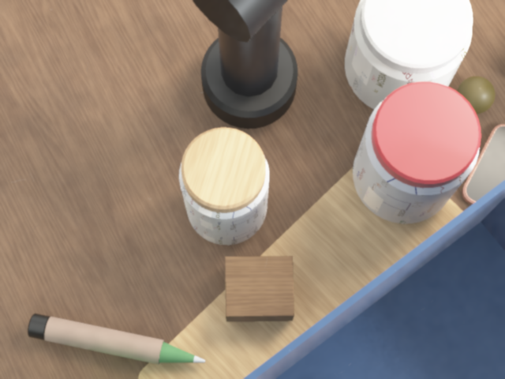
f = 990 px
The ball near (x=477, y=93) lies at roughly 771 mm from the camera.
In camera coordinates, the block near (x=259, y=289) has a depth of 728 mm.
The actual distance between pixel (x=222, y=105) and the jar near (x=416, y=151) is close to 169 mm.
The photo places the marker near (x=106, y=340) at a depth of 730 mm.
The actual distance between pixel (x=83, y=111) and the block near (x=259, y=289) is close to 208 mm.
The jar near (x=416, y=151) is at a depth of 669 mm.
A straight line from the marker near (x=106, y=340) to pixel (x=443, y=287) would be 258 mm long.
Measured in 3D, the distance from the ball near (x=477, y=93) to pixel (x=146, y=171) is 268 mm.
